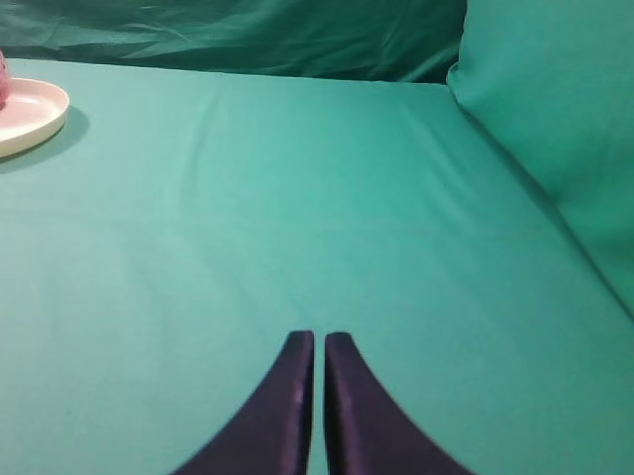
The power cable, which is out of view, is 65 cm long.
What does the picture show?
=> It shows a mostly bare green surface with a pale plate-like object at the upper left and dark gripper fingers at the bottom.
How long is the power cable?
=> 65 cm
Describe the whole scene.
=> A flat surface covered in smooth green material fills most of the view, with more green material hanging behind it and along the right side. At the upper left, a pale round plate-like object with something reddish on it is partly cut off by the edge. Dark gripper fingers reach in from the bottom.
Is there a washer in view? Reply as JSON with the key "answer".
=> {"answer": "no"}
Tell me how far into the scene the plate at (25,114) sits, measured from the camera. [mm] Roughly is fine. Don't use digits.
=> Five hundred thirty-five millimetres
